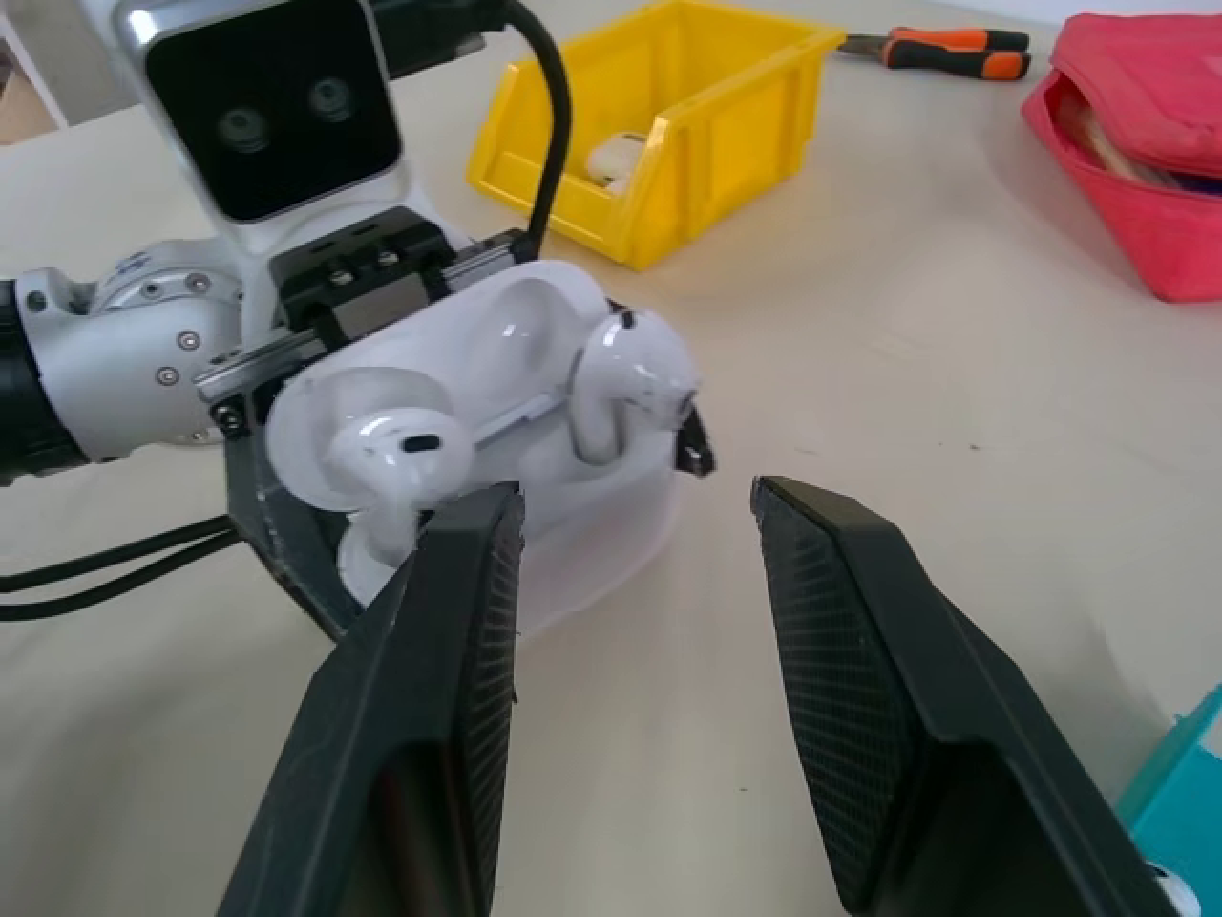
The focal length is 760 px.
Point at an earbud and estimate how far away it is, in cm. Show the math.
Position in the image: (634, 362)
Opposite edges: (570, 408), (687, 351)
Apparent span = sqrt((687 - 570)^2 + (408 - 351)^2) = 130 px
Actual span ≈ 2.1 cm
Distance = focal length * actual span / apparent span = 760 * 2.1 / 130 = 12.3 cm
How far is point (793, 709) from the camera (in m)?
0.09
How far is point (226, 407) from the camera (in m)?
0.15
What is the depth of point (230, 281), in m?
0.22
